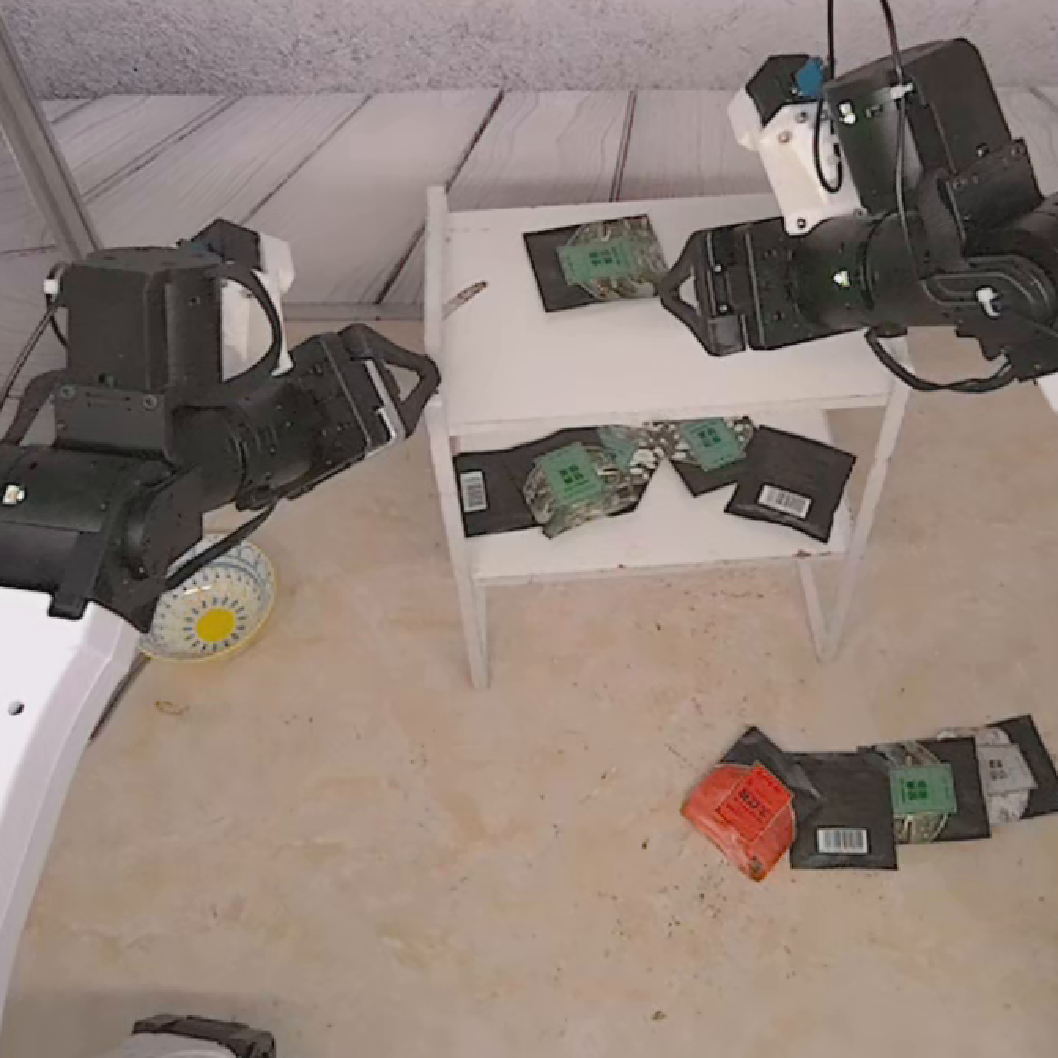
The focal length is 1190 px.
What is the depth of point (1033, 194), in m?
0.52
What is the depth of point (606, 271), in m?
0.79
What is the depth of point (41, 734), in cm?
42.8
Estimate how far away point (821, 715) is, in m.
0.96
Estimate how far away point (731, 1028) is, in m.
0.80
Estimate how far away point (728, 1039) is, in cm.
80.1
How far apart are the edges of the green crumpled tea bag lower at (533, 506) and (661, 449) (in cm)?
10.8
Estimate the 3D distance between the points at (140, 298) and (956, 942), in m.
0.70
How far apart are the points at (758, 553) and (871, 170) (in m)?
0.39
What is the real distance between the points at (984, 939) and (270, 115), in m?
0.90
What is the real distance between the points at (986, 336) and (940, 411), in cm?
69.9
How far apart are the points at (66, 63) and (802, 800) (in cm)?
88.4
